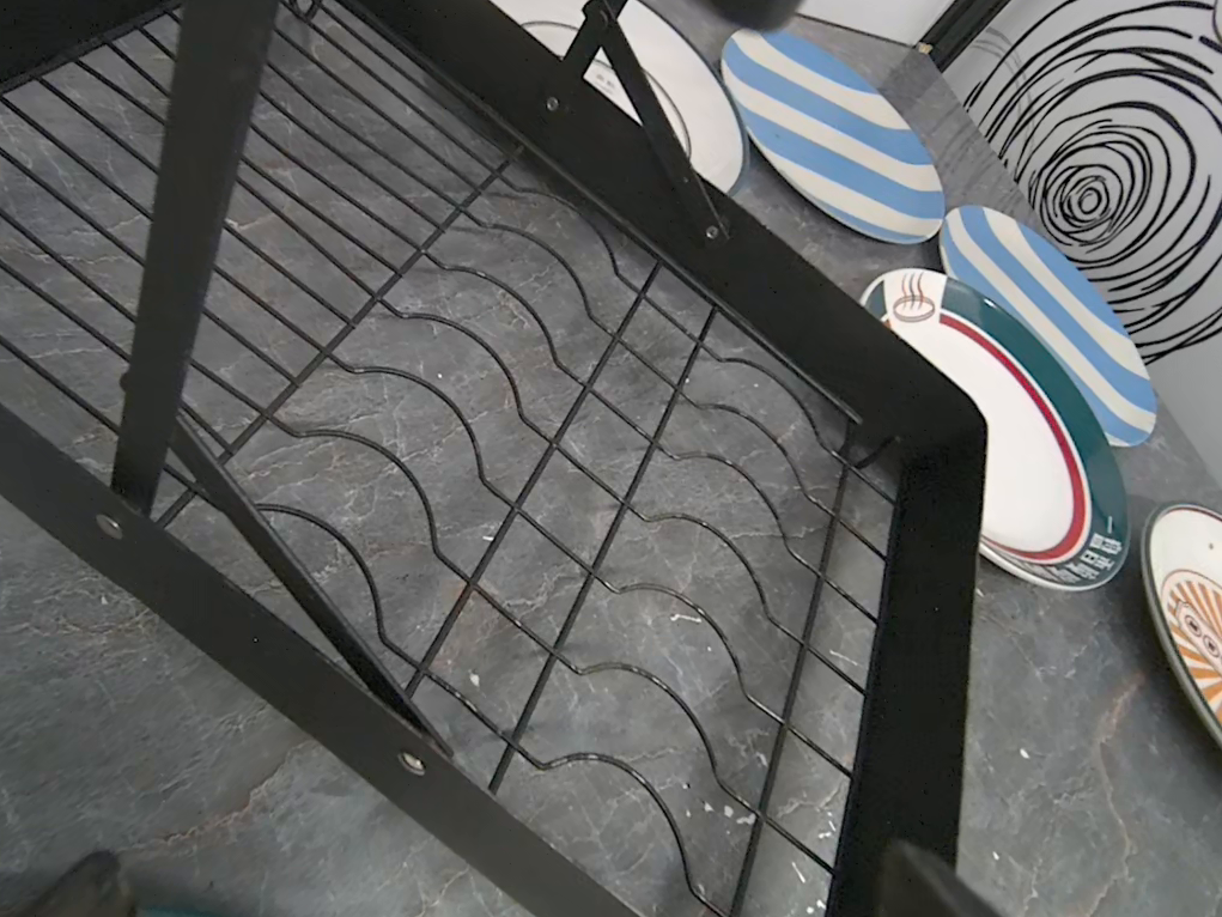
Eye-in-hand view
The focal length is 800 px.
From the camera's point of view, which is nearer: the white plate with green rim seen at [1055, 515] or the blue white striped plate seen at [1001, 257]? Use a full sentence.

Looking at the white plate with green rim seen at [1055, 515] and the blue white striped plate seen at [1001, 257], the camera sits closer to the white plate with green rim.

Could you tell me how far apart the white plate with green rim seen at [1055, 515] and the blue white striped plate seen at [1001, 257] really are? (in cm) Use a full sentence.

The distance separating the white plate with green rim seen at [1055, 515] and the blue white striped plate seen at [1001, 257] is roughly 22.1 centimetres.

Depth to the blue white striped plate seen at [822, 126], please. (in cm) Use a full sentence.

From where the picture was taken, the blue white striped plate seen at [822, 126] is about 59.2 centimetres away.

